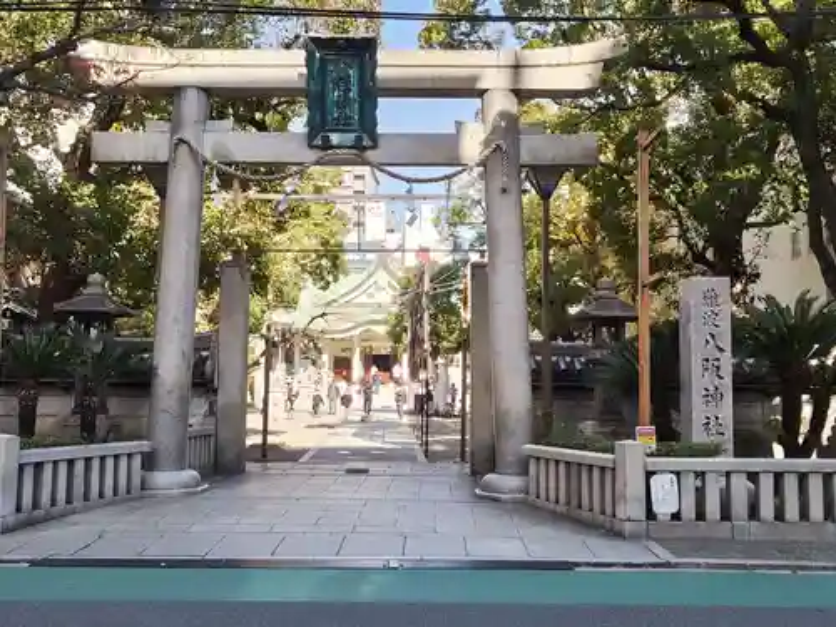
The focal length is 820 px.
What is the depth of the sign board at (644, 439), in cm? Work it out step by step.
Edge pixels: (648, 425), (648, 453)
Actual span: about 29.9 cm
Span in the image = 453 - 425 = 28 px
Distance from the camera = focal length * actual span / span in the image = 820 * 29.9 / 28 = 875.6 cm
